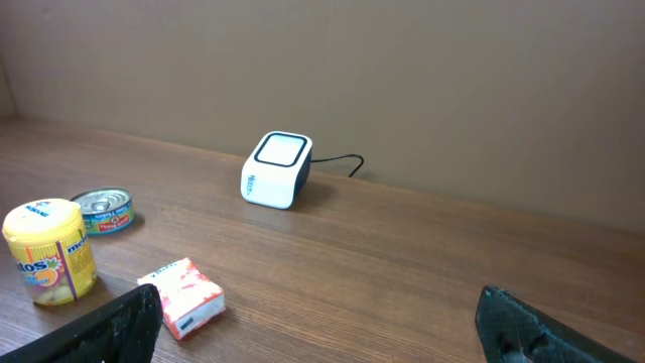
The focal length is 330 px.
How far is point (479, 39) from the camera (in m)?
0.505
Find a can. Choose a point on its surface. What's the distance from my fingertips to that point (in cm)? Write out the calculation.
Where the fingertips would meet: at (318, 300), depth ≈ 9.5 cm
Can: at (43, 226), depth ≈ 29.0 cm
Forward = object depth - fingertip depth = 29.0 - 9.5 = 19.5 cm
Right of the fingertips ≈ -24.7 cm
Down from the fingertips ≈ 0.6 cm
Straight-line distance = sqrt(forward^2 + right^2 + down^2) = sqrt(19.5^2 + (-24.7)^2 + 0.6^2) = 31.5 cm
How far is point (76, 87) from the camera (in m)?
0.781
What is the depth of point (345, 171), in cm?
66.0
